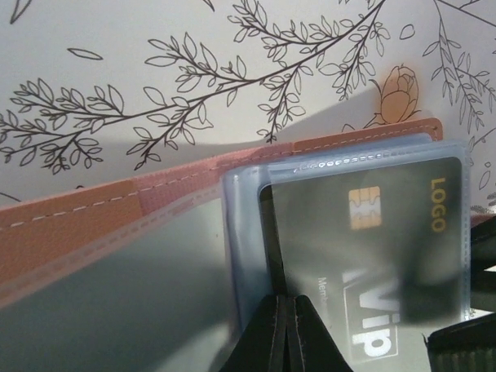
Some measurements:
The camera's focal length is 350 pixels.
[INFO] depth of the black credit card @ [361, 228]: 9.3 cm
[INFO] grip width for the black credit card @ [361, 228]: 5.4 cm
